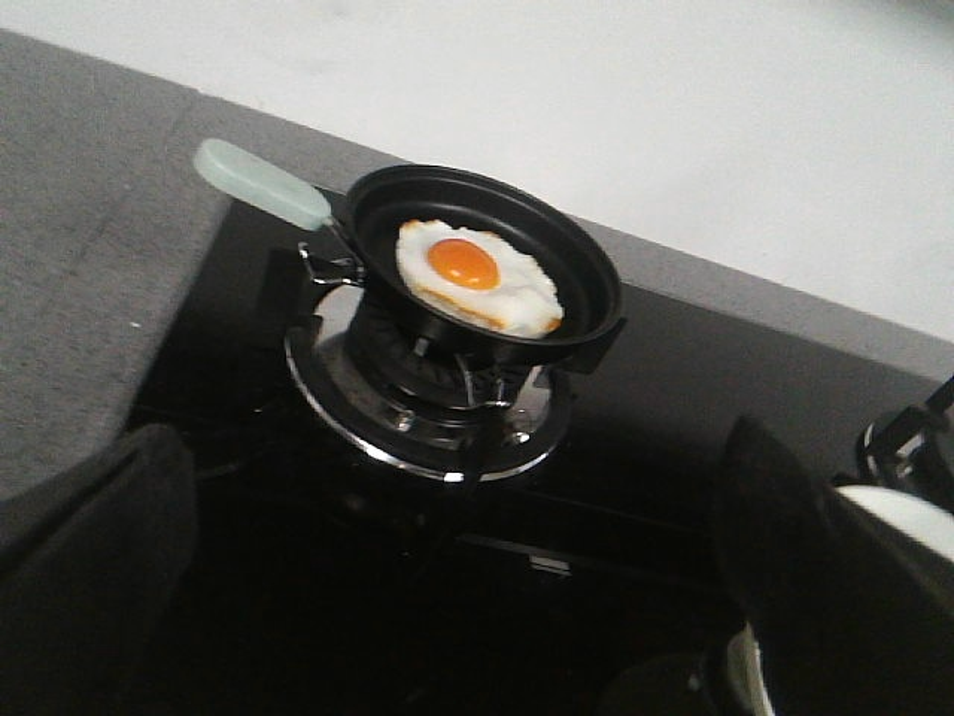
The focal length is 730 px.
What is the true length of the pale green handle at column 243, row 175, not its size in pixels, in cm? ~6.6 cm
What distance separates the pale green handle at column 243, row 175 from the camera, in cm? ~32.2 cm
